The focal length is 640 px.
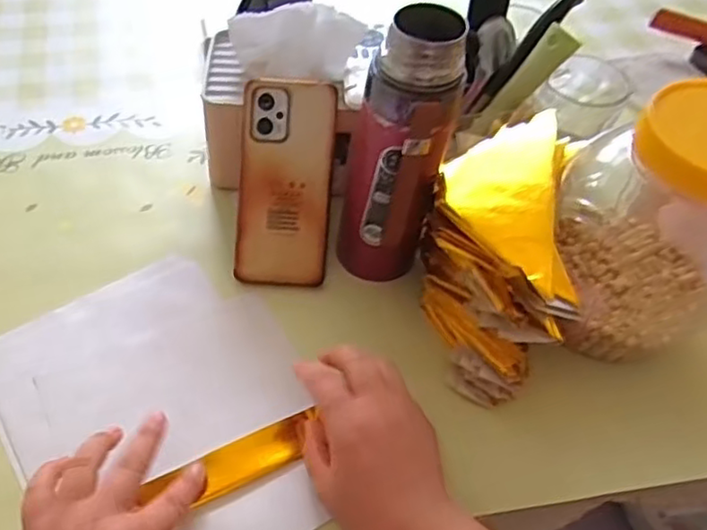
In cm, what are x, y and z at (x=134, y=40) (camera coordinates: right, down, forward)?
(-25.6, -26.1, 73.5)

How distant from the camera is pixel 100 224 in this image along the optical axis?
56.0 cm

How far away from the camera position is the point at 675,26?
807 millimetres

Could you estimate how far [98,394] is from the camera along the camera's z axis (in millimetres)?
447

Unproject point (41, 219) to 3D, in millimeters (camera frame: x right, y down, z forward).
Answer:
(-283, -42, 552)

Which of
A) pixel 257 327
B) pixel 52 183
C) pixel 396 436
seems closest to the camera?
pixel 396 436

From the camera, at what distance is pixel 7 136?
61.8cm

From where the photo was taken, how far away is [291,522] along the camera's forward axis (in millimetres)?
411

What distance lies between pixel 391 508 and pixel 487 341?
0.504 ft

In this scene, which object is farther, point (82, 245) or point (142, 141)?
point (142, 141)

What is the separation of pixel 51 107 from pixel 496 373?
0.518 m

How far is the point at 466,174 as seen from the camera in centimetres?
52.4

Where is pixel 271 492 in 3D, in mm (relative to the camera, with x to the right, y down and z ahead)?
(-55, 154, 420)

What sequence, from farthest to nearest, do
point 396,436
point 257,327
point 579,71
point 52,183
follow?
point 579,71 → point 52,183 → point 257,327 → point 396,436

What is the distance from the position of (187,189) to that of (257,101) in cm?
12.7

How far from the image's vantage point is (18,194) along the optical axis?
567 millimetres

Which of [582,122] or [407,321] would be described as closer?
[407,321]

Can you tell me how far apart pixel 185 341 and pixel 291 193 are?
14.9cm

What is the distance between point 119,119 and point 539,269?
1.484 feet

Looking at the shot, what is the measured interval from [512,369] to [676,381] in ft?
0.471

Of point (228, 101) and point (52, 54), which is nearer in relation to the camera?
point (228, 101)

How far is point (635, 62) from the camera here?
81.3 cm

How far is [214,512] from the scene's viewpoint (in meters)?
0.408
